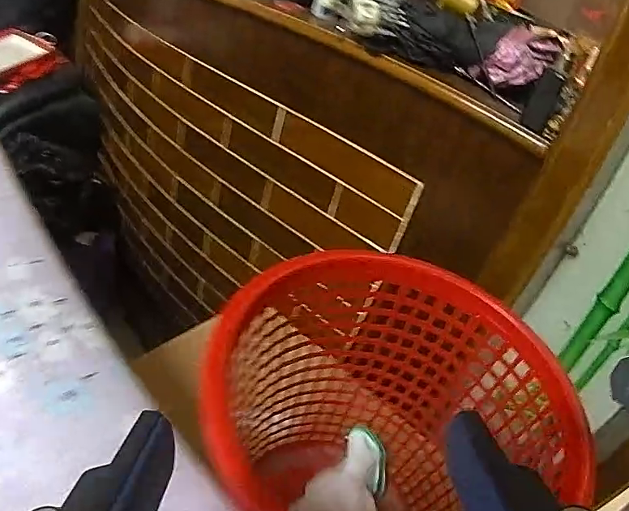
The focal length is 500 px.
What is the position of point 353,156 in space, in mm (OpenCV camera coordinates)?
(47, -119, 589)

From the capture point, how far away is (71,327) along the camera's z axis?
250 mm

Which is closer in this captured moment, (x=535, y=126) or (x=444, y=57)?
(x=535, y=126)

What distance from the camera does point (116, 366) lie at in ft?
0.801

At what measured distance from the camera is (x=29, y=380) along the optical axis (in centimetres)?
21.5

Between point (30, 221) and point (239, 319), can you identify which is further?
point (30, 221)

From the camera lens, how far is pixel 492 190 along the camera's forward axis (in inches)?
19.62

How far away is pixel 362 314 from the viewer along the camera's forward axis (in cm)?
32.9

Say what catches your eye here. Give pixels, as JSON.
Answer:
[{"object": "round red plastic mesh basket", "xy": [558, 399]}, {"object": "crumpled white paper wad", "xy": [343, 504]}]

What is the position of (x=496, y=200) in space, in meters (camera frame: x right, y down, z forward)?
(0.191, -0.059, 0.500)

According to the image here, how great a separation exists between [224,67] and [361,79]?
9.12 inches

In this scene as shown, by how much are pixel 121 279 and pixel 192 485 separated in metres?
1.028

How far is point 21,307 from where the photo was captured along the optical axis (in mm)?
246

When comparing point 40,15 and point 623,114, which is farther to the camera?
point 40,15

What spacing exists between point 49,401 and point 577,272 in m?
0.607

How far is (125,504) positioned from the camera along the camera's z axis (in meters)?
0.077

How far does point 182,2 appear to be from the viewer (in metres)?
0.685

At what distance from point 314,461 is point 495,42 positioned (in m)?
0.454
